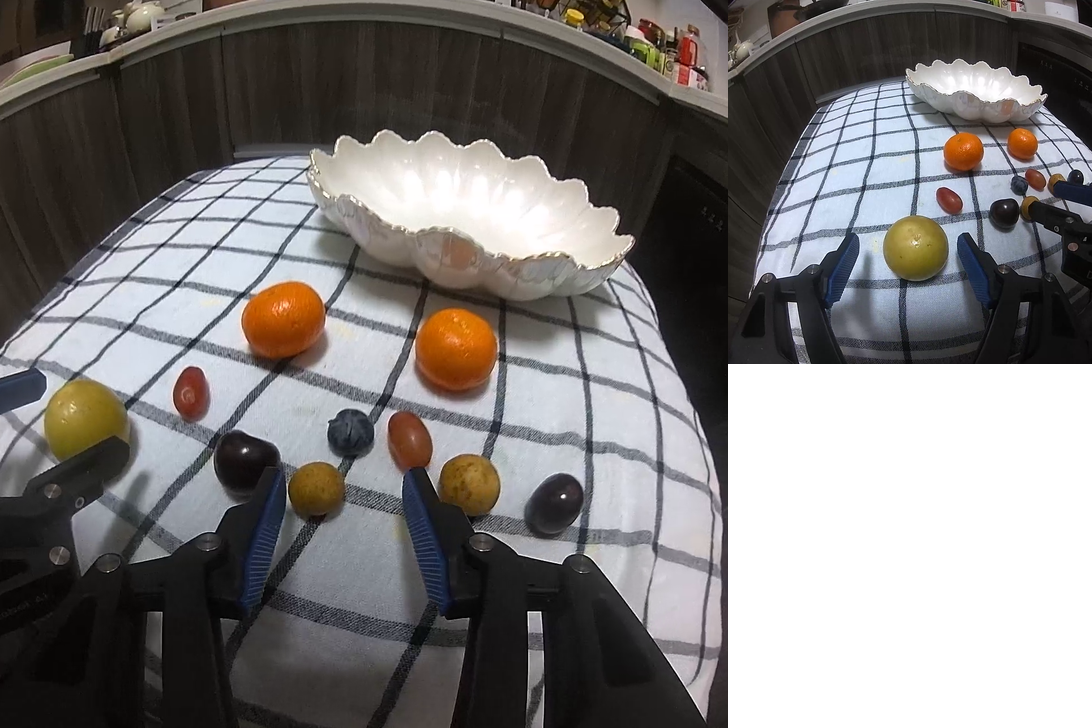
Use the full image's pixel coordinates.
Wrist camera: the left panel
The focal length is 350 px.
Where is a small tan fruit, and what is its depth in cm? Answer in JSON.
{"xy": [317, 488], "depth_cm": 13.1}
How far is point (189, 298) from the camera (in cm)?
23.3
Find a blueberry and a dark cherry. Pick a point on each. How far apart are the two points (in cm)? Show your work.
Blueberry: pixel (351, 431), depth ≈ 15.3 cm
Dark cherry: pixel (243, 459), depth ≈ 13.4 cm
Gap across the image ≈ 4.4 cm
Depth gap = 15.3 - 13.4 = 1.9 cm
Straight-line distance = sqrt(gap across the image^2 + depth gap^2) = sqrt(4.4^2 + 1.9^2) = 4.8 cm
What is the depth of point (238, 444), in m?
0.137
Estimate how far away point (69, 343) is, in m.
0.203
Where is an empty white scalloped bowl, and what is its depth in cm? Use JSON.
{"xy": [521, 274], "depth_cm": 17.6}
